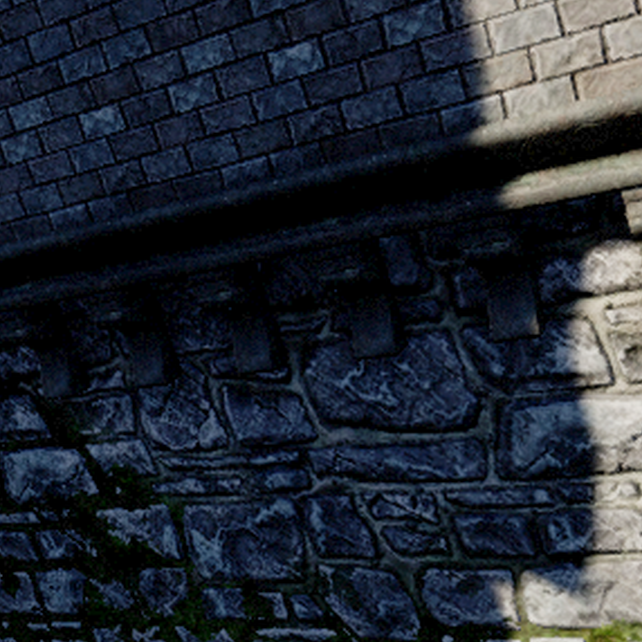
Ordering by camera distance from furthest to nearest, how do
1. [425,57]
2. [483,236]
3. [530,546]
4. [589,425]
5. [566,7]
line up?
[530,546] → [589,425] → [483,236] → [425,57] → [566,7]

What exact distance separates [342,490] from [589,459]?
197 centimetres

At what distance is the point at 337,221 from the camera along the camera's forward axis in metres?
4.46

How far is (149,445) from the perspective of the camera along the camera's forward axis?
259 inches

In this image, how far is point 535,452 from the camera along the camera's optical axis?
15.9 feet

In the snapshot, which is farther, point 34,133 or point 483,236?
point 34,133

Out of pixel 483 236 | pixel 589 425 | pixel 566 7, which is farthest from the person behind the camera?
pixel 589 425

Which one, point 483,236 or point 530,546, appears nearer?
point 483,236

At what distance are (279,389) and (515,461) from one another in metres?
1.86

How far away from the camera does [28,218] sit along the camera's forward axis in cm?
552

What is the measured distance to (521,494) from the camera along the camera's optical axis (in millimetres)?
5029

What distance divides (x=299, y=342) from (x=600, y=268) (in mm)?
2280

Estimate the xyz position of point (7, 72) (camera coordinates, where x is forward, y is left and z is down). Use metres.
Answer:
(5.11, 2.04, -1.70)

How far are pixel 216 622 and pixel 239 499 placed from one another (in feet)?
4.66

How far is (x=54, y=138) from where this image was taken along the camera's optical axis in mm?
5130

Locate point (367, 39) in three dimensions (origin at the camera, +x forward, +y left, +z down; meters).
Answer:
(3.83, -0.27, -1.56)

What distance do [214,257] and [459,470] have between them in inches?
89.6

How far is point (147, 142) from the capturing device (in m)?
4.79

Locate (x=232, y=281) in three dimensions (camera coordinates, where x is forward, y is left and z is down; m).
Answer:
(5.11, 0.56, -0.30)

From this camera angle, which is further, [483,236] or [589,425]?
[589,425]

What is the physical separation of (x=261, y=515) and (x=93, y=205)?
2.82 meters

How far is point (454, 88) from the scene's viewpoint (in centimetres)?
370

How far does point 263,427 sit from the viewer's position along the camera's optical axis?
590 centimetres
